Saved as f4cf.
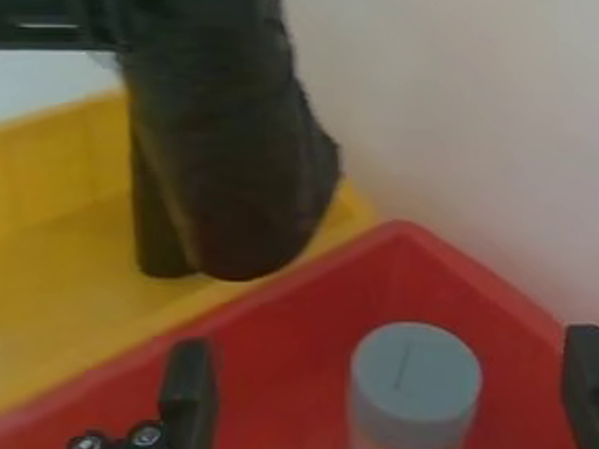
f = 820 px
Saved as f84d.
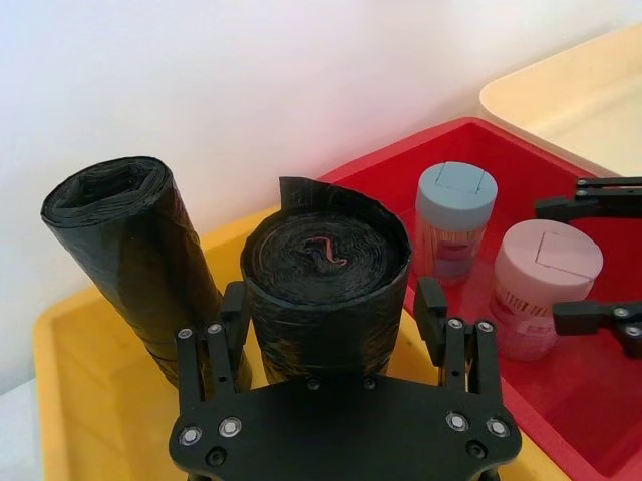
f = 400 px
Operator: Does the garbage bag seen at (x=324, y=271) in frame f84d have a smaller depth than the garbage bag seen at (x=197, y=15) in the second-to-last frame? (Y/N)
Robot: Y
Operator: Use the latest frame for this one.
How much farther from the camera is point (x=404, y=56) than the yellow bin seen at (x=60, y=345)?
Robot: ~100 millimeters
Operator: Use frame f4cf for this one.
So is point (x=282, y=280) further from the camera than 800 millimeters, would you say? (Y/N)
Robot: N
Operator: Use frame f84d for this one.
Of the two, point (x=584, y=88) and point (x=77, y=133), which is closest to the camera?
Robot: point (x=77, y=133)
